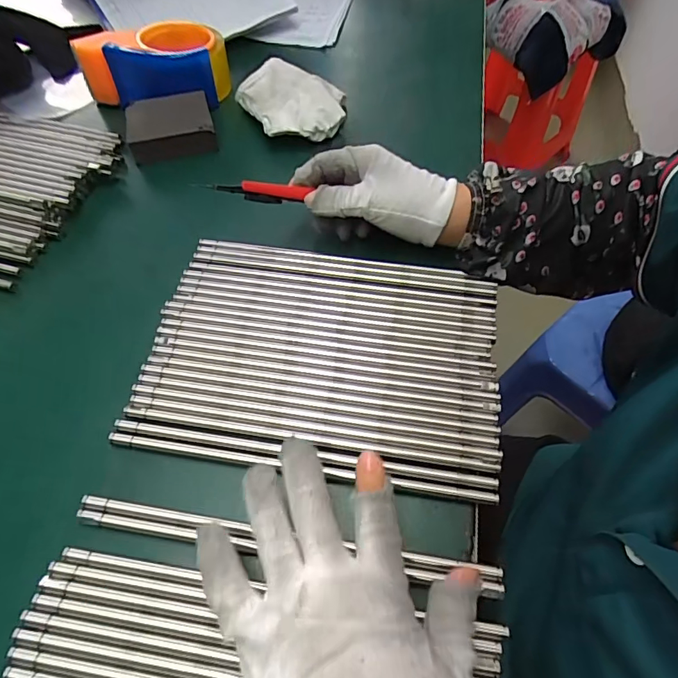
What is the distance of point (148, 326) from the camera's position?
1.122 feet

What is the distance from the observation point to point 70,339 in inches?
13.44

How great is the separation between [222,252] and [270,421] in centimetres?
15.7

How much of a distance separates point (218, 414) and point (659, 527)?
24.4 cm

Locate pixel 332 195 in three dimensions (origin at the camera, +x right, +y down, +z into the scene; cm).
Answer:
(-0.5, -10.7, 33.8)

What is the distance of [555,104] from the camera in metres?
1.310

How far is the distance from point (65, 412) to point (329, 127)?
340mm

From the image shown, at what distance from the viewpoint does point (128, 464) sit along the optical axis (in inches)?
11.41

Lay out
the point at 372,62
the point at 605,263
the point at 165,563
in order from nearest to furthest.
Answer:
1. the point at 165,563
2. the point at 605,263
3. the point at 372,62

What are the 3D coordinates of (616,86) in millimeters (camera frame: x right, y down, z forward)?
(1069, -973, 1757)

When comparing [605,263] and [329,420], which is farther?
[605,263]

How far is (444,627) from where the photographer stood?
0.664ft

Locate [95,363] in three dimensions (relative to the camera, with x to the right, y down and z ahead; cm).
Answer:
(-17.4, 1.8, 32.5)

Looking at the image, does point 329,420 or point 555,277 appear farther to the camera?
point 555,277

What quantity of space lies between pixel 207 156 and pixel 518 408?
61.8 cm

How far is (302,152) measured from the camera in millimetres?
449

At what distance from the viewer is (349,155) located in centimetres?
34.6

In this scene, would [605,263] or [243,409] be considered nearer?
[243,409]

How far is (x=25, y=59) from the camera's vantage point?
0.516 meters

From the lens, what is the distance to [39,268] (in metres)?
0.378

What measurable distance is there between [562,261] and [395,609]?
0.289m

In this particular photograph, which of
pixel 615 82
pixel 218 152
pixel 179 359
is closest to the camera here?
pixel 179 359

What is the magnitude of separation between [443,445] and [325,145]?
32.3 centimetres
